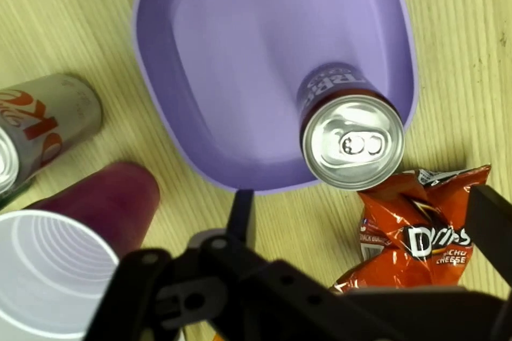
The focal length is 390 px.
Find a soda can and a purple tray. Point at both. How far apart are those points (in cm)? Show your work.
Soda can: pixel (7, 131), depth ≈ 21.9 cm
Purple tray: pixel (239, 29), depth ≈ 29.4 cm
Gap across the image ≈ 14.5 cm
Depth gap = 29.4 - 21.9 = 7.5 cm
Distance = √(gap across the image² + depth gap²) = √(14.5² + 7.5²) = 16.3 cm
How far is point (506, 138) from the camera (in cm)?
31.9
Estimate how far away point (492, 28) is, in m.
0.289
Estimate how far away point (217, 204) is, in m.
0.349
